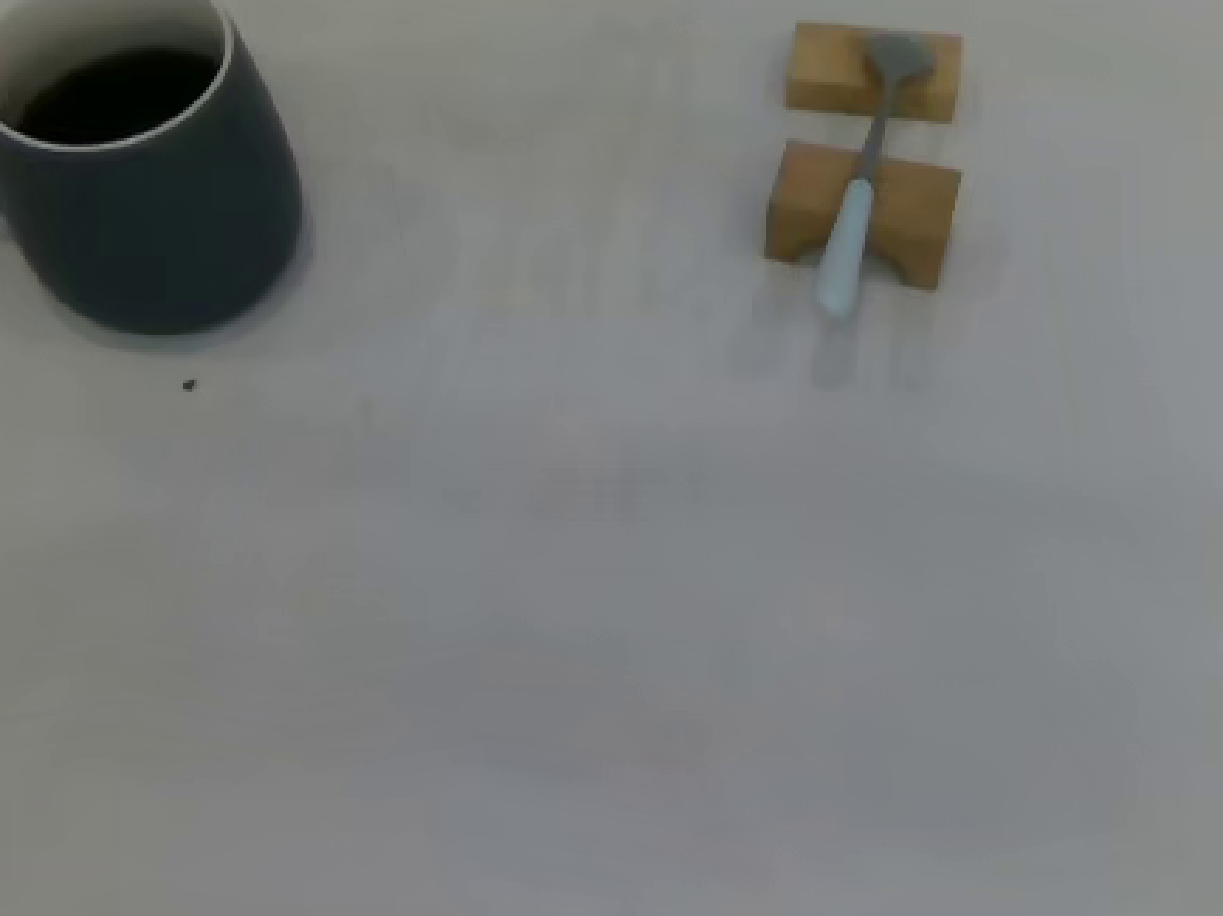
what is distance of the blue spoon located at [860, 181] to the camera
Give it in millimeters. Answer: 558 mm
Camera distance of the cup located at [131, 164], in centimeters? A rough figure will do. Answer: 50 cm
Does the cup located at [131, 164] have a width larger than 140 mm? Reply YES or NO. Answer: NO
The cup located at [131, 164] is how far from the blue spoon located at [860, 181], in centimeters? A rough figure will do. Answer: 23 cm
